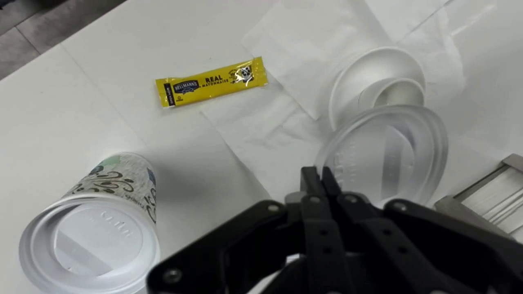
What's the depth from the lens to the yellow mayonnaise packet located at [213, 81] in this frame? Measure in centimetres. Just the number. 30.3
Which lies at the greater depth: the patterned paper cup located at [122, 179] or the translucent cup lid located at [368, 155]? patterned paper cup
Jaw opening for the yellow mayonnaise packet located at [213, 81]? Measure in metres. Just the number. 0.027
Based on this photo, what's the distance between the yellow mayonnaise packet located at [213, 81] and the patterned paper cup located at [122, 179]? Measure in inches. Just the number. 5.0
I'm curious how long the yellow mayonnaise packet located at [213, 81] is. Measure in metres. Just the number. 0.111
